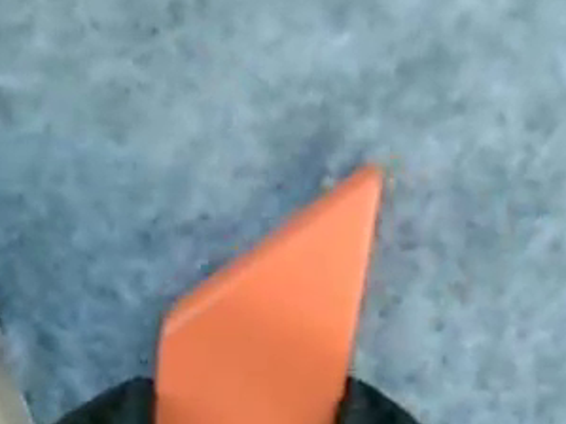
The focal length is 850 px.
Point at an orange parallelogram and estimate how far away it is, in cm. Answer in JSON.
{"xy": [264, 366], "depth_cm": 11.2}
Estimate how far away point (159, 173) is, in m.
0.112
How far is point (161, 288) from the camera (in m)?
0.117
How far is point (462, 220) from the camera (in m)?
0.112
